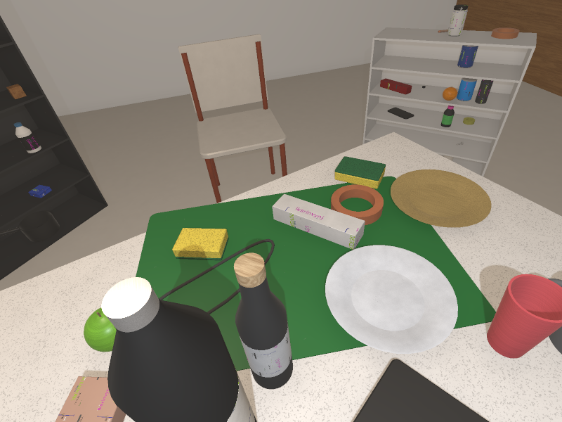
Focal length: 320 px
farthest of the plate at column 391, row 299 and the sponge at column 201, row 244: the sponge
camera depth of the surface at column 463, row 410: 396 mm
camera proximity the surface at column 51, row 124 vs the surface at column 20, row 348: the surface at column 20, row 348
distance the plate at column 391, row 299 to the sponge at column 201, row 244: 359 mm
